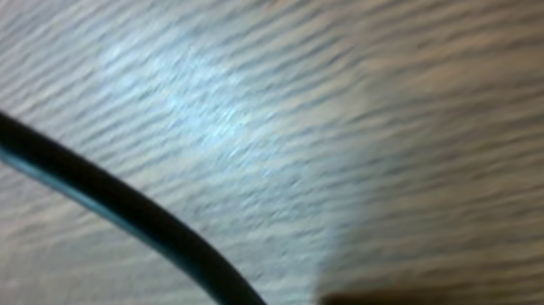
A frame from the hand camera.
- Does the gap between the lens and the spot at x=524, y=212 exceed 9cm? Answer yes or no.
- No
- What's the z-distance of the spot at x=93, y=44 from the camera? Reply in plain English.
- The photo places the spot at x=93, y=44 at a depth of 11.0cm.
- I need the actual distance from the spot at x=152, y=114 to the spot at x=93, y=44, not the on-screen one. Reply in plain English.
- The distance of the spot at x=152, y=114 from the spot at x=93, y=44 is about 2.2cm.
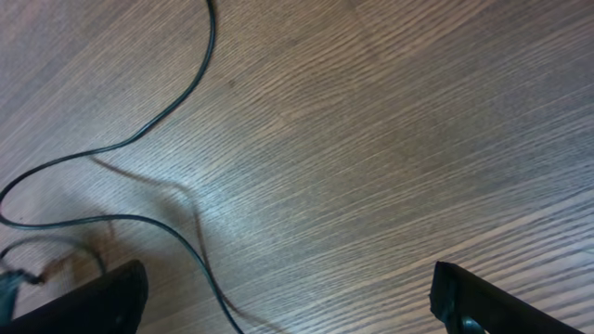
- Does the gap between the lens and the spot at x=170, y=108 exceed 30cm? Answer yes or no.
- No
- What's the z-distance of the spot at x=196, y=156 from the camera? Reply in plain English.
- The photo places the spot at x=196, y=156 at a depth of 23.4cm.
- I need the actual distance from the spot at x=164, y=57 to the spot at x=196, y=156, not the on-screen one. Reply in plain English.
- The distance of the spot at x=164, y=57 from the spot at x=196, y=156 is about 8.0cm.
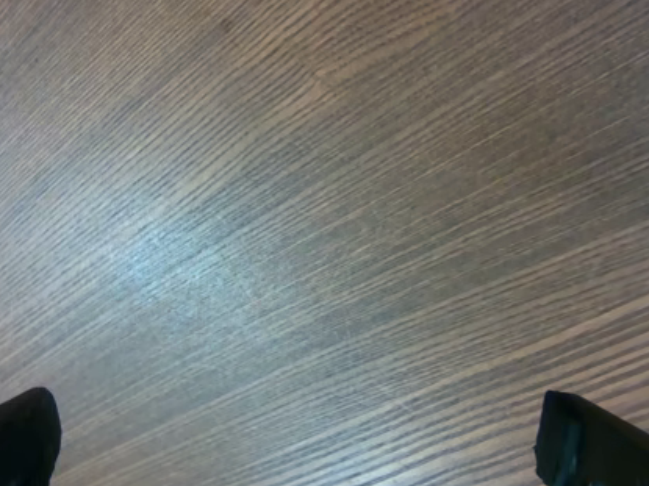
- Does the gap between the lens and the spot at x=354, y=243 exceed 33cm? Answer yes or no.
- No
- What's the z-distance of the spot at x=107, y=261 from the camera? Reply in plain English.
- The photo places the spot at x=107, y=261 at a depth of 24.8cm.
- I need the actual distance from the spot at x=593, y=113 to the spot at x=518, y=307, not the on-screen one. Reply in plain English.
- The distance of the spot at x=593, y=113 from the spot at x=518, y=307 is about 7.4cm.
